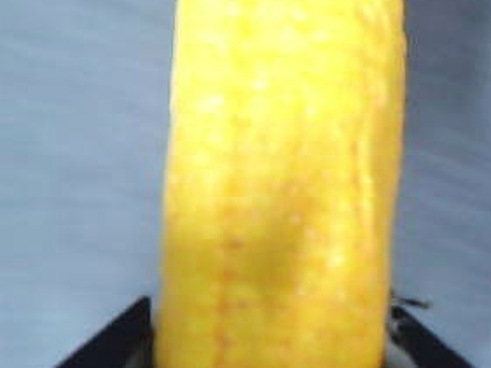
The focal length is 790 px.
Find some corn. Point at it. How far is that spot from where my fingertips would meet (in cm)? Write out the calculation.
Where the fingertips would meet: at (264, 318), depth ≈ 13.4 cm
Corn: at (287, 65), depth ≈ 10.2 cm
Ahead = object depth - fingertip depth = 10.2 - 13.4 = -3.2 cm
Right of the fingertips ≈ 0.3 cm
Down from the fingertips ≈ -3.9 cm
Straight-line distance = √(ahead² + right² + down²) = √((-3.2)² + 0.3² + (-3.9)²) = 5.1 cm
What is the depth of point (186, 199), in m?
0.104
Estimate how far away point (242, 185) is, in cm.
10.0
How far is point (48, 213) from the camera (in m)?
0.170
